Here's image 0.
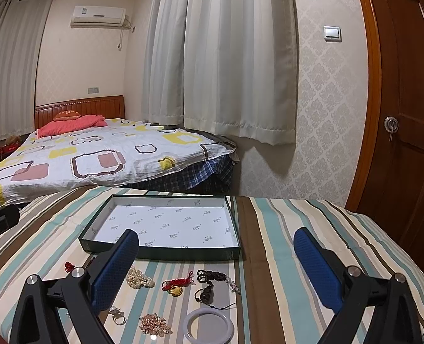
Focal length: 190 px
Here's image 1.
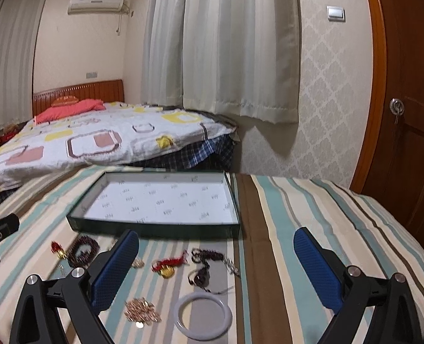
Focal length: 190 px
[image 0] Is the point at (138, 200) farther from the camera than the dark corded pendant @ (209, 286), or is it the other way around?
point at (138, 200)
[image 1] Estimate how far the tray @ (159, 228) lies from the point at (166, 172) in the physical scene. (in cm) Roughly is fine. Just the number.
21
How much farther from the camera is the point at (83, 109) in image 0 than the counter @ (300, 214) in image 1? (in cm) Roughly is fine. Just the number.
173
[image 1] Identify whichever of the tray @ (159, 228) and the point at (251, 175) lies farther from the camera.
point at (251, 175)
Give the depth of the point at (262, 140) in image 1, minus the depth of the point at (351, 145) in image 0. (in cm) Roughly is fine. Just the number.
34
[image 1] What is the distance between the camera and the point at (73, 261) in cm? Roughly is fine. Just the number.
22
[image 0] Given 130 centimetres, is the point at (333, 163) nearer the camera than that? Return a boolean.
true
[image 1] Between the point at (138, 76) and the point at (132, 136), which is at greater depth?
point at (138, 76)
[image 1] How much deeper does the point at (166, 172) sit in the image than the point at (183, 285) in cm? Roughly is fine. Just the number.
26
